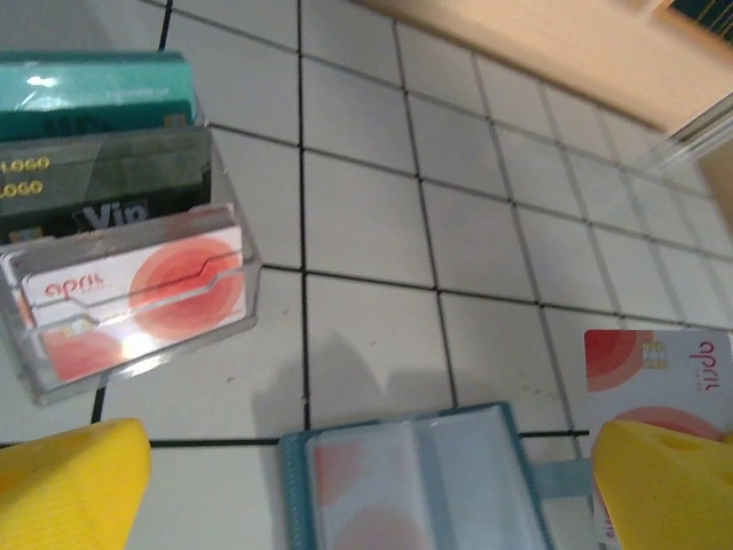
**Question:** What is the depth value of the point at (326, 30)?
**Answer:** ~0.398 m

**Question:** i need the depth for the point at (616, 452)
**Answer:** ~0.088 m

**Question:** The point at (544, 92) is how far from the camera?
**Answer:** ~0.533 m

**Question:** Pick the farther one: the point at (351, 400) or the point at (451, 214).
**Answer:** The point at (451, 214)

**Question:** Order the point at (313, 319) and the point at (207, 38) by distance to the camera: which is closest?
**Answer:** The point at (313, 319)

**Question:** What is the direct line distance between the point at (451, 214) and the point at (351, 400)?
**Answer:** ~0.179 m

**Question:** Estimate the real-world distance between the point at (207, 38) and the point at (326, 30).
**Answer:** ~0.114 m

